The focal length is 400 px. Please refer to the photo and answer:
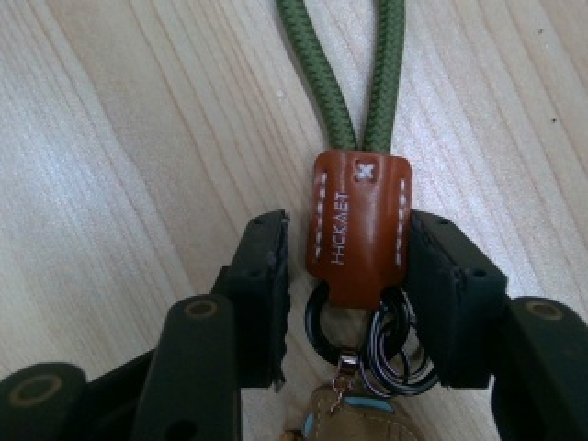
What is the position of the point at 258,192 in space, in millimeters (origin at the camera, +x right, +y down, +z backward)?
(-10, -8, -111)

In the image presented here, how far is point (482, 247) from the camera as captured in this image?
10.8 centimetres

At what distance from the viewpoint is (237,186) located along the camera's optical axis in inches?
4.37

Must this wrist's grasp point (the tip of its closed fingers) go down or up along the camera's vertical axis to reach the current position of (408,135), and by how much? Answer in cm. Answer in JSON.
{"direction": "up", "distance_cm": 3.0}

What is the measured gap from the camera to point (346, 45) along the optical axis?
0.107 meters

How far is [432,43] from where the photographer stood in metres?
0.105

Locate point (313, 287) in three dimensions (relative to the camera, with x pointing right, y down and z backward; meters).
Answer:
(0.006, 0.019, -0.111)

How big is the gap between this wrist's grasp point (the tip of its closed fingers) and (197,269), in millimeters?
42

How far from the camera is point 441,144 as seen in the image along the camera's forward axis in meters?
0.107

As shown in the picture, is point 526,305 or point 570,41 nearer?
point 526,305

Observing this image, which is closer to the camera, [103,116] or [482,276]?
[482,276]

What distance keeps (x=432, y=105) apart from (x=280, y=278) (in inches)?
2.56

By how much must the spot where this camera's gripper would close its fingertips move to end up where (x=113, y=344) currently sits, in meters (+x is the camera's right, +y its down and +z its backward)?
(-0.066, 0.029, -0.004)

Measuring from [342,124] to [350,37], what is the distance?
26mm

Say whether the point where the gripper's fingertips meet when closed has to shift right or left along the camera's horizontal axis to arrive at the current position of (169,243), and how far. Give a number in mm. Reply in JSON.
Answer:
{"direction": "left", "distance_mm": 49}

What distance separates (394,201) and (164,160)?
2.54 inches

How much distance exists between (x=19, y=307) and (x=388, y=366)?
0.344 ft

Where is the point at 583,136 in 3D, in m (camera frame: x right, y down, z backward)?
(0.079, -0.023, -0.104)

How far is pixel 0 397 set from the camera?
5.5 cm

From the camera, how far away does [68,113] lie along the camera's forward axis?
0.113 metres

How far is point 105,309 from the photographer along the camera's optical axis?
11.5 centimetres

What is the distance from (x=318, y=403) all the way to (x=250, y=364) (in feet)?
0.154

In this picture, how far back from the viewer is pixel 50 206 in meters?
0.115

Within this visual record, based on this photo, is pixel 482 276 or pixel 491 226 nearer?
pixel 482 276
